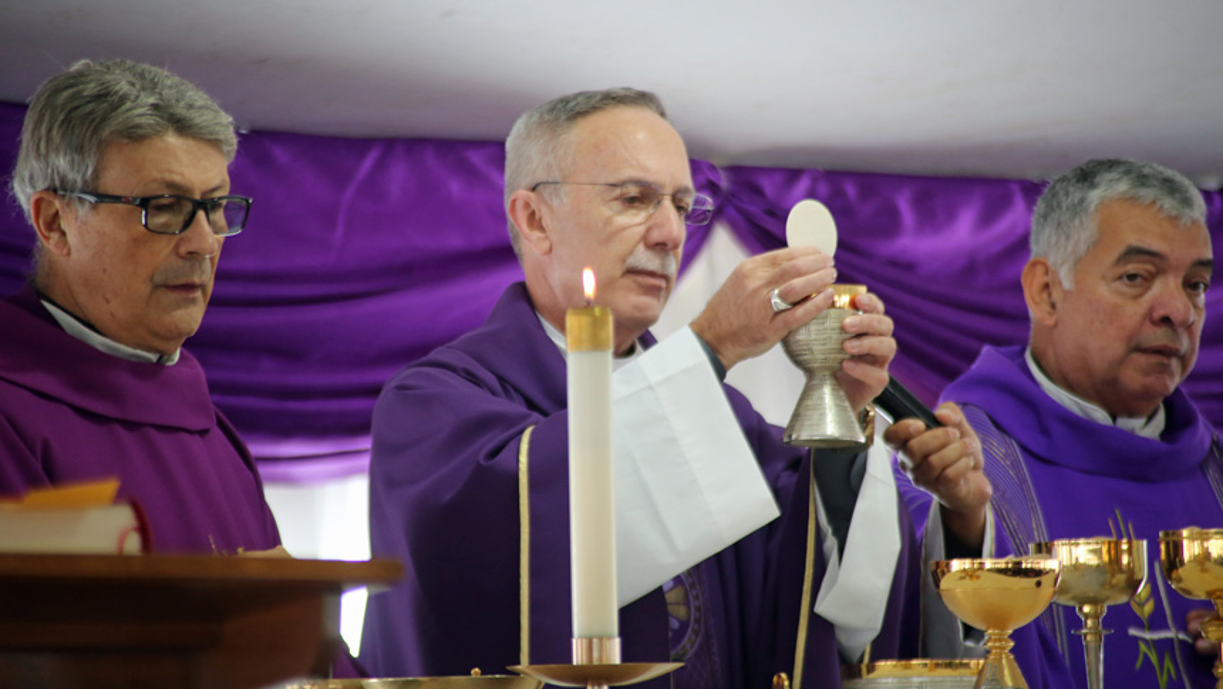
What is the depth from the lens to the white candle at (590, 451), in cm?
309.0
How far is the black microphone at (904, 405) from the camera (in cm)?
397.9
